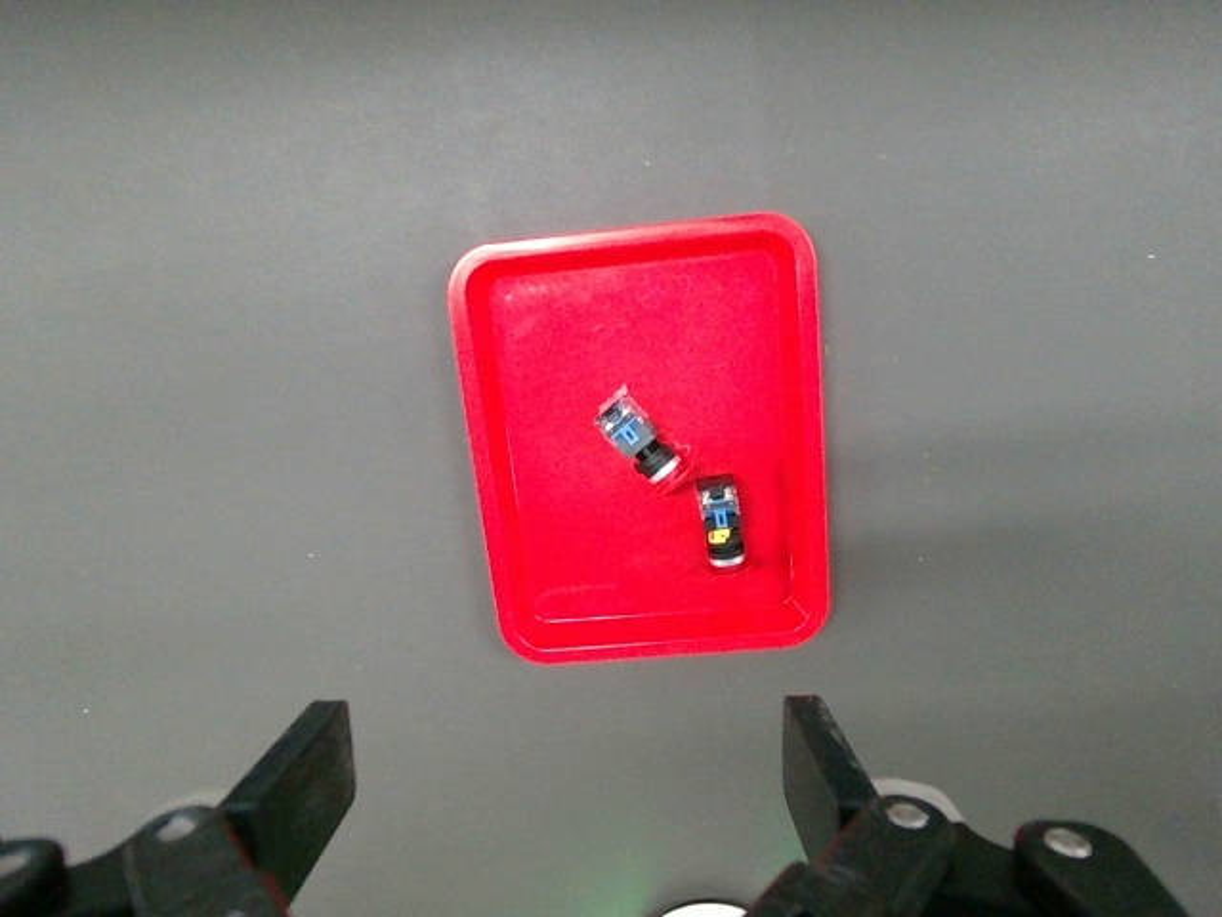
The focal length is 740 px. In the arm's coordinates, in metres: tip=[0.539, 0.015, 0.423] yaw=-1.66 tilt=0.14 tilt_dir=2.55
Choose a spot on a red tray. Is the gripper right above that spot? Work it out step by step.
Red tray: at (573, 383)
Where the gripper would land: (639, 437)
Offset right in the picture ~ -0.052 m
Offset up in the picture ~ 0.039 m
Picture right, in the arm's axes = (cos(yaw), sin(yaw)) = (cos(-1.66), sin(-1.66)) = (-0.089, -0.996)
Picture up, in the arm's axes = (-sin(yaw), cos(yaw)) = (0.996, -0.089)
Move = offset right * picture right + offset up * picture up = -0.052 * (-0.089, -0.996) + 0.039 * (0.996, -0.089) = (0.043, 0.048) m
New position = tip + move = (0.539, 0.015) + (0.043, 0.048) = (0.582, 0.063) m
Length of the move = sqrt(0.043**2 + 0.048**2) = 0.064 m
Lined up (within 0.02 m)? 0.064 >= 0.02, so no
